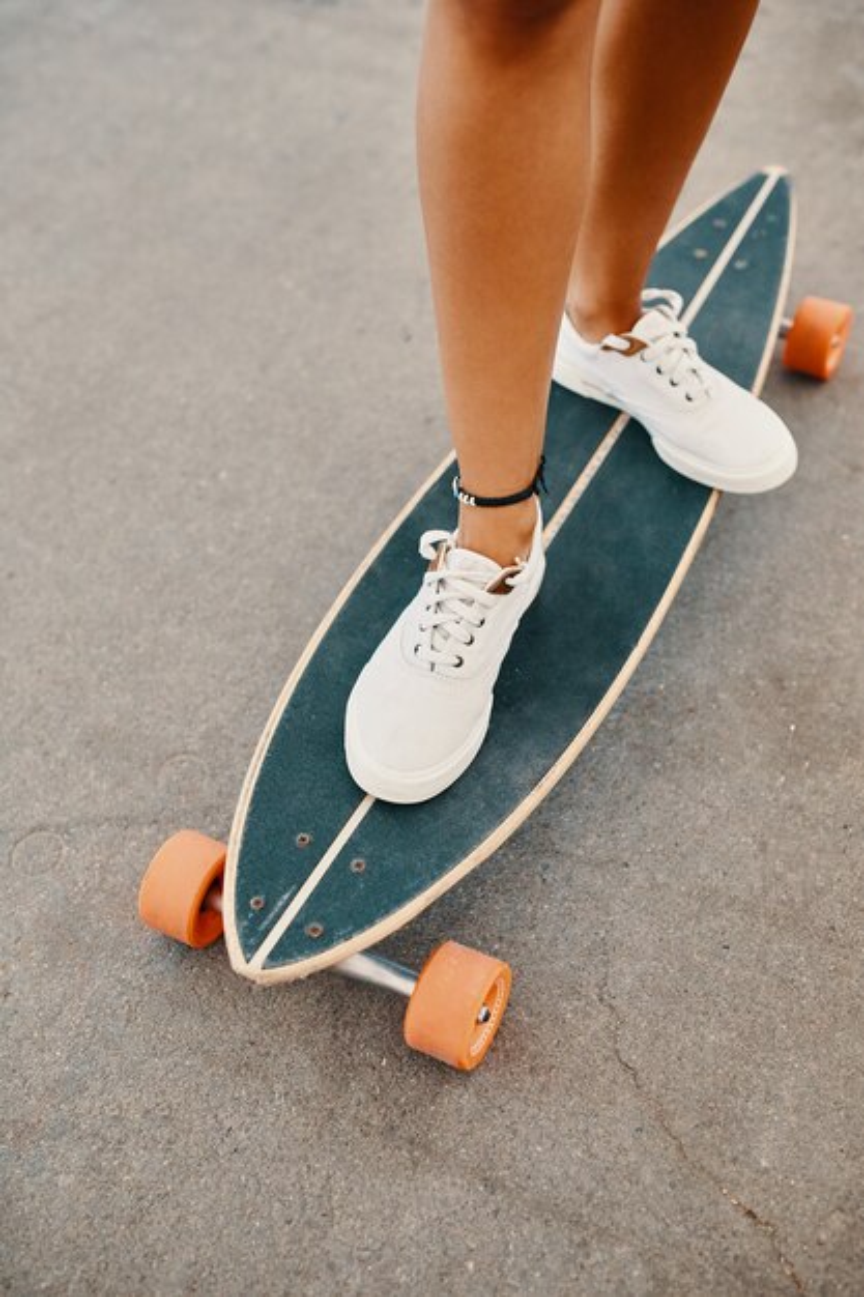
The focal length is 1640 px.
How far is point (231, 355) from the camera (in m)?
1.462
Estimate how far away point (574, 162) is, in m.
0.901
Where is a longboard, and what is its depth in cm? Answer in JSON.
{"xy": [543, 684], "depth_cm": 111.6}
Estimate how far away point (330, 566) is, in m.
1.288
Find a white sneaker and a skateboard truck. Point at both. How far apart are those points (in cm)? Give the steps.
White sneaker: pixel (438, 672), depth ~ 106.1 cm
Skateboard truck: pixel (429, 995), depth ~ 99.0 cm
Gap across the image ~ 19.5 cm
Depth gap = 106.1 - 99.0 = 7.1 cm
Distance = sqrt(gap across the image**2 + depth gap**2) = sqrt(19.5**2 + 7.1**2) = 20.8 cm
